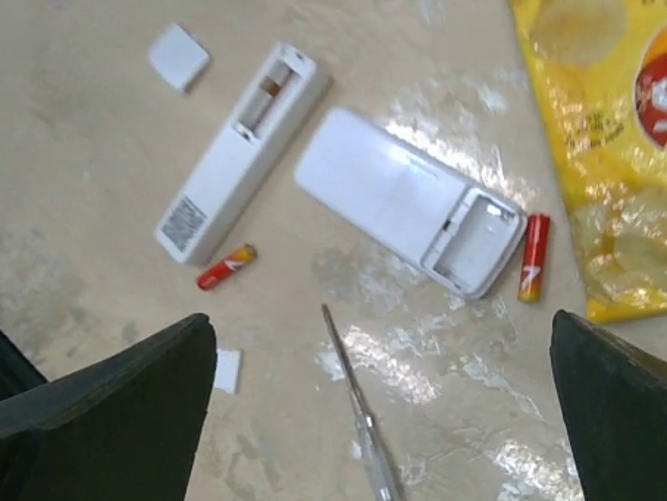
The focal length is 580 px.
camera to point (x=116, y=182) distance pls
Roughly is fine. Reply in plain English.
The camera is 439 mm from point (x=116, y=182).
Tell me the distance from the viewpoint to point (x=169, y=18). Roughly is fine. Reply in plain English.
I'd estimate 439 mm.
Give me the depth of point (x=407, y=135). Roughly is fine. Reply in plain English.
Depth: 327 mm.
Find the depth of point (x=218, y=11). Roughly is fine. Reply in plain English.
Depth: 416 mm.
What's the as-the-crow-flies distance from point (x=116, y=182) to point (x=218, y=11)? Roughly is fine. Reply in plain English.
It comes to 144 mm.
What's the distance to point (x=407, y=370) from the camera position? Roughly is fine. Reply in plain English.
306 mm.
